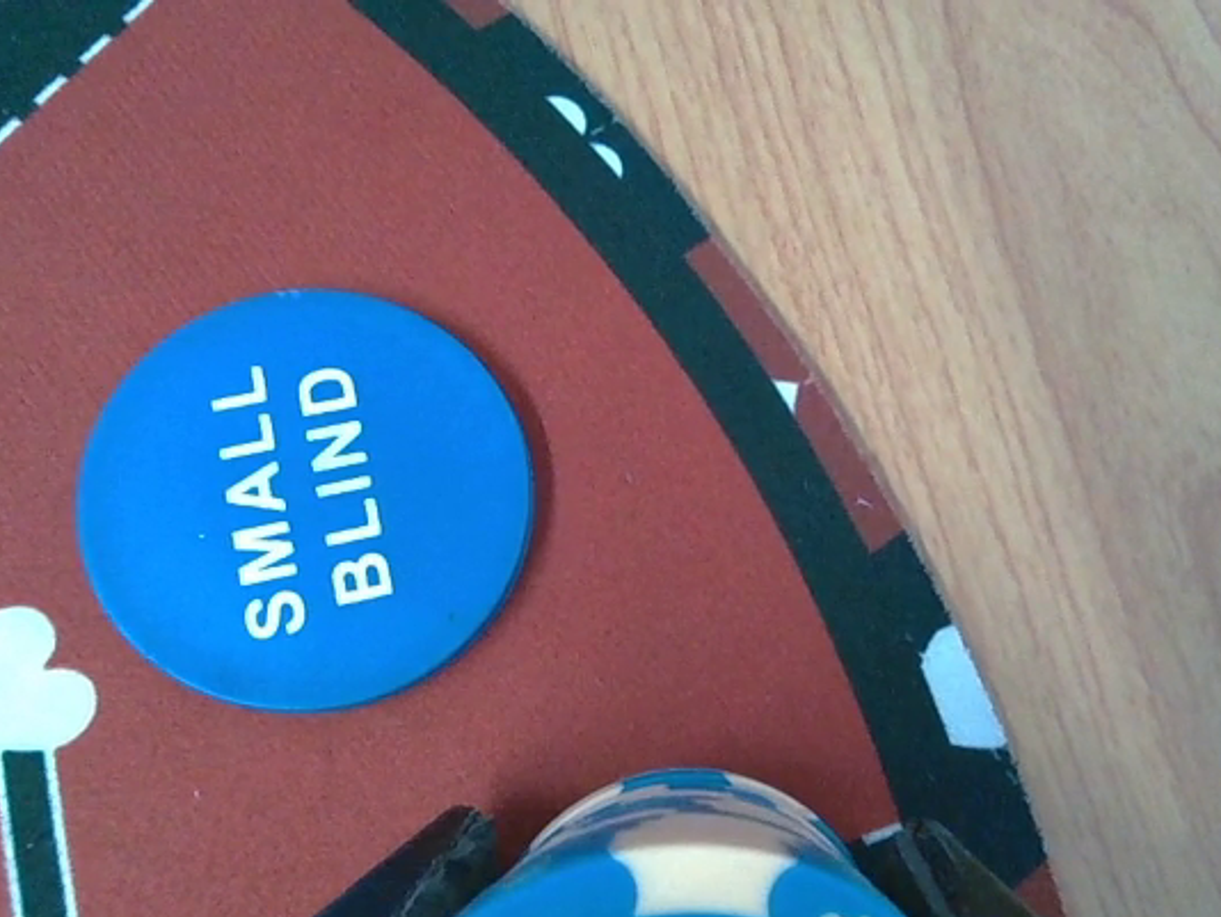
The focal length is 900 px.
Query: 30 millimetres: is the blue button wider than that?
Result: yes
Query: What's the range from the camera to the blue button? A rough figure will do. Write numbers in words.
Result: ninety-nine millimetres
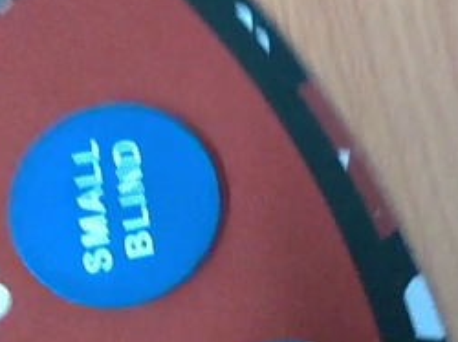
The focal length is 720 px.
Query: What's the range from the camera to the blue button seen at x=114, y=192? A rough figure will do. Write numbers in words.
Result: one hundred seventy-one millimetres
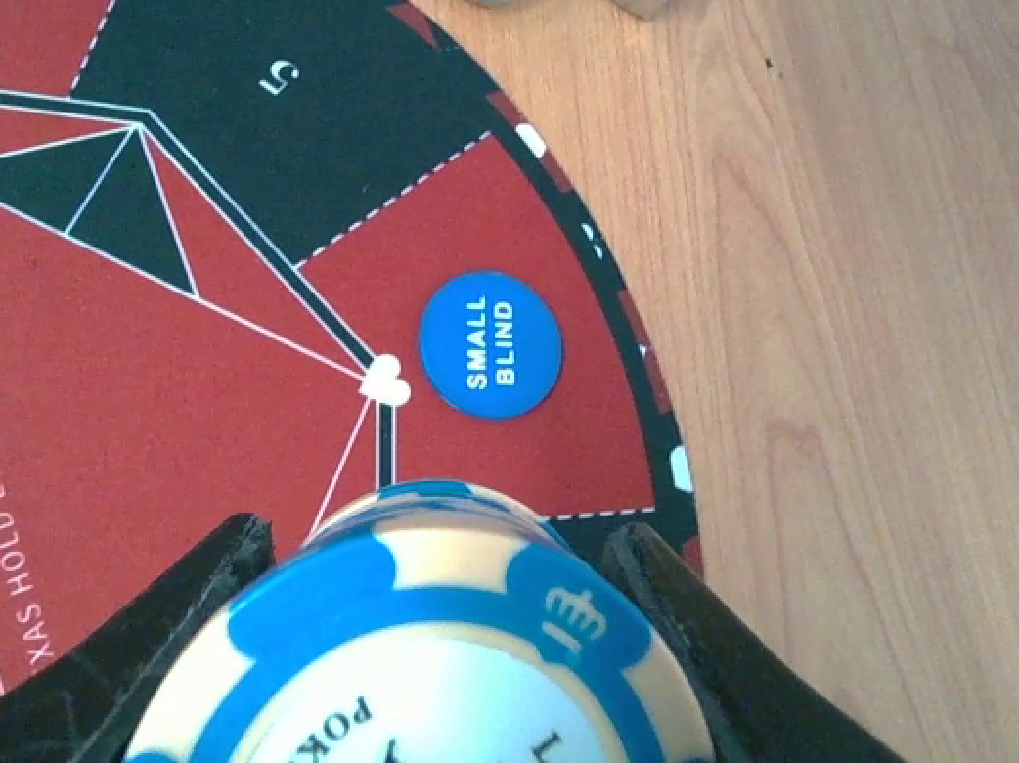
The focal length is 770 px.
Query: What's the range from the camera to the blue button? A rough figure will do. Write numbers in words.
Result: two hundred fifty millimetres
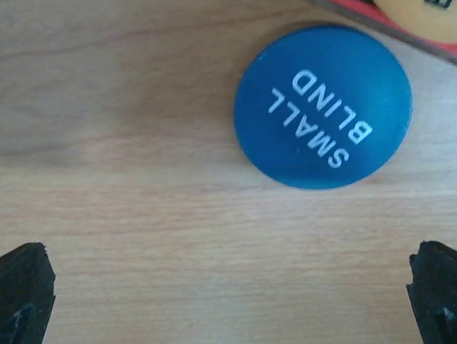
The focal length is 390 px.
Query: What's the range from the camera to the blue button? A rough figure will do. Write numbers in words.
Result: one hundred two millimetres
